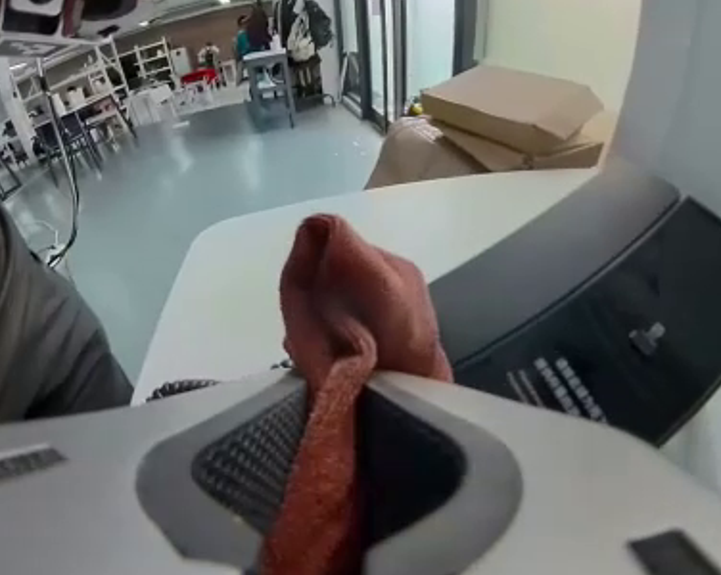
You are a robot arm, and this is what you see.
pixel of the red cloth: (344, 294)
